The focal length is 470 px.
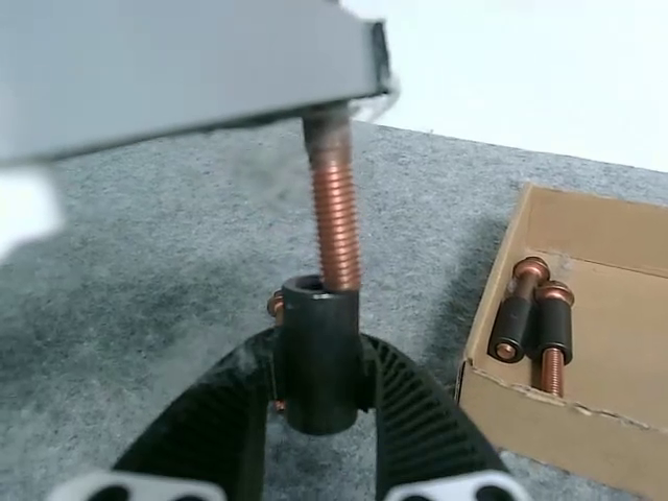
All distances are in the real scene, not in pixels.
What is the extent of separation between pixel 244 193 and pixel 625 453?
1.026ft

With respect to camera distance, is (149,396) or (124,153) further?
(124,153)

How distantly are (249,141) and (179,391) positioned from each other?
29.4 cm

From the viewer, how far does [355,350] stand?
11.3 centimetres

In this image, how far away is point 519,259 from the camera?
0.987 ft

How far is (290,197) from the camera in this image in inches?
15.22

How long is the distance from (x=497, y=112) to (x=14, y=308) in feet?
1.342

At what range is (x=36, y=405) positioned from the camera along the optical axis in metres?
0.233

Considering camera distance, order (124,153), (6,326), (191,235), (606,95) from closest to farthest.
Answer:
1. (6,326)
2. (191,235)
3. (606,95)
4. (124,153)

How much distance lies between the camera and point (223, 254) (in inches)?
12.88

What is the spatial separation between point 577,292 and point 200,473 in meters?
0.264

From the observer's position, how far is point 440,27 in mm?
421

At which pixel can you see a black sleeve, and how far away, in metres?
(314, 307), 0.106 metres

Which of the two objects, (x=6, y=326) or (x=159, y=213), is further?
(x=159, y=213)

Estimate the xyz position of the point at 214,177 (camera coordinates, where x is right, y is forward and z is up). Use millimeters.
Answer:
(-117, 413, 64)

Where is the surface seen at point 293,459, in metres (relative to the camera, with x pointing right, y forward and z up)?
(-0.024, 0.211, -0.093)

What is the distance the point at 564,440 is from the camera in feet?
0.605

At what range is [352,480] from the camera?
0.203 meters
